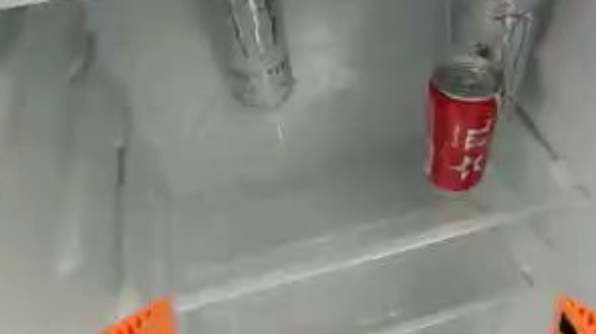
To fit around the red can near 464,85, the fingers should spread 5cm.
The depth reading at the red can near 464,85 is 35cm.
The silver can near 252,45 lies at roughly 44cm from the camera.
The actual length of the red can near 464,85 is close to 11cm.
